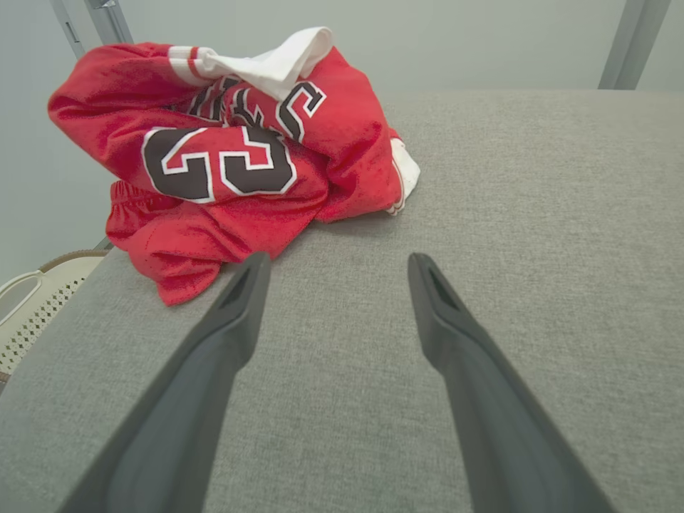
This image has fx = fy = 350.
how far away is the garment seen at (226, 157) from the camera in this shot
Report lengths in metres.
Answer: 0.197m
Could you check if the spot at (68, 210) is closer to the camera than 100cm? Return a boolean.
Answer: True
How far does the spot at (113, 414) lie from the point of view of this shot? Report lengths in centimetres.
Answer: 17.4cm
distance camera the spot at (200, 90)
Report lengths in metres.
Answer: 0.206m
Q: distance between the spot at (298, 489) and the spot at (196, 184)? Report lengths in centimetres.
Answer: 16.3cm
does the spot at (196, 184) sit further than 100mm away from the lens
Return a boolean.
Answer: True
